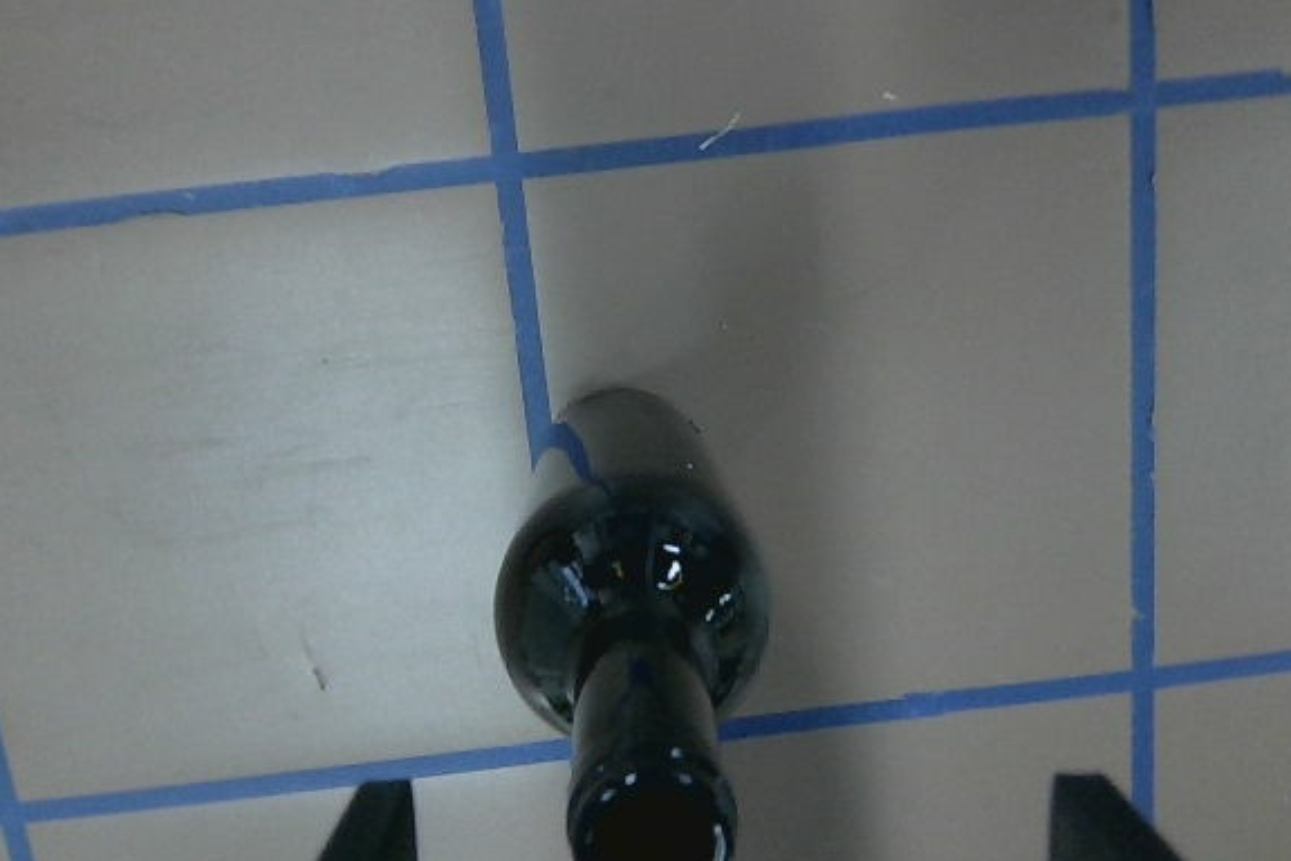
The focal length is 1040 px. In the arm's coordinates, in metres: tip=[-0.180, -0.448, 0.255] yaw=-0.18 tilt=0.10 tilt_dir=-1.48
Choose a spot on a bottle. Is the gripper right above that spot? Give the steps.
Bottle: at (630, 597)
Going straight down, the gripper lands at: (712, 732)
Error right in the picture ≈ -0.013 m
Error up in the picture ≈ 0.002 m
Picture right, in the arm's axes = (cos(yaw), sin(yaw)) = (cos(-0.18), sin(-0.18)) = (0.984, -0.179)
Picture up, in the arm's axes = (-sin(yaw), cos(yaw)) = (0.179, 0.984)
Move = error right * picture right + error up * picture up = -0.013 * (0.984, -0.179) + 0.002 * (0.179, 0.984) = (-0.012, 0.004) m
New position = tip + move = (-0.180, -0.448) + (-0.012, 0.004) = (-0.192, -0.444) m
Length of the move = sqrt((-0.012)^2 + 0.004^2) = 0.013 m
Lined up (within 0.02 m)? 0.013 < 0.02, so yes
